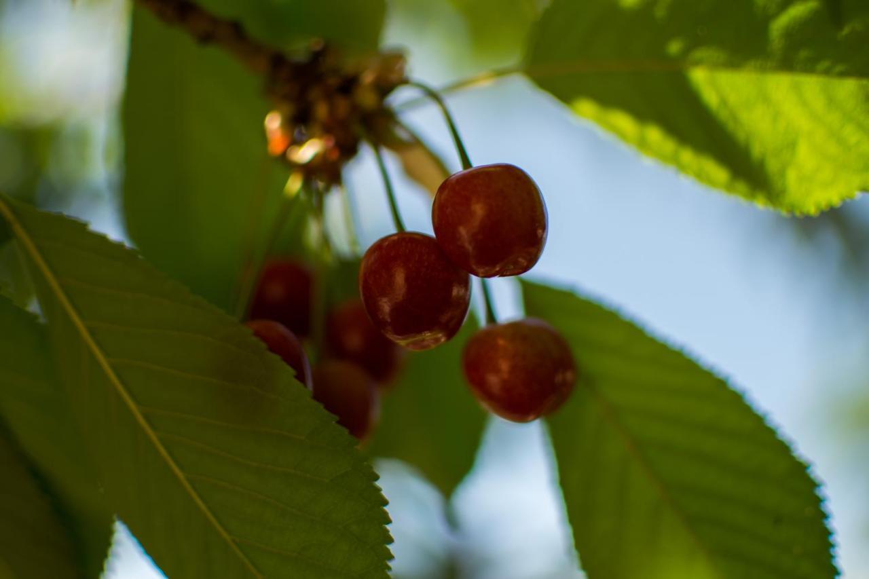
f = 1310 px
Question: Can you estimate how wide the cluster of cherries at 425,300 actually is in centimetres? Digits only.
Answer: 5.2

Question: Wider than 2 cm? I mean the green leaf at 672,463.
Answer: yes

Question: Taking depth into account, what's the distance between the green leaf at 672,463 and the cluster of cherries at 425,300 in centimetres? Digits only.
Answer: 7.0

Question: Which is nearest the camera out of the cluster of cherries at 425,300 and the green leaf at 672,463?
Answer: cluster of cherries

Question: The dark red cherry at 413,290 is how far from the camera in centimetres? Digits only.
Answer: 19.9

Question: gripper aperture needed for the dark red cherry at 413,290 in centimetres? Digits only.
Answer: 1.9

